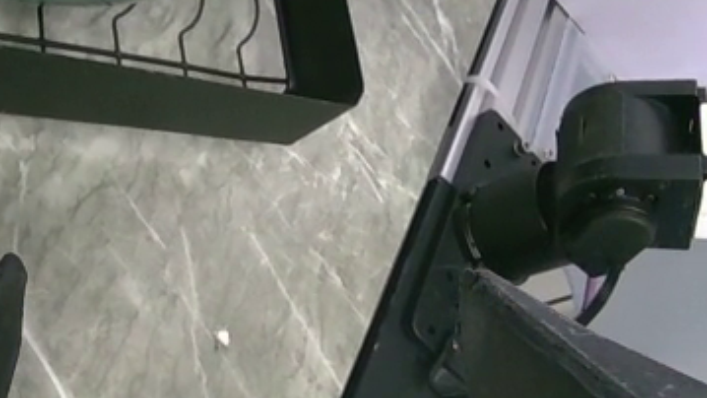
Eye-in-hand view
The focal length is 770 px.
Is the rack at (36, 79) positioned to the left or right of the gripper in this frame? Answer in JSON.
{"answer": "left"}

If we only count the gripper's forward direction, how far is the rack at (36, 79) from the fingertips? I need it in cm. Answer in JSON.
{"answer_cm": 12.9}

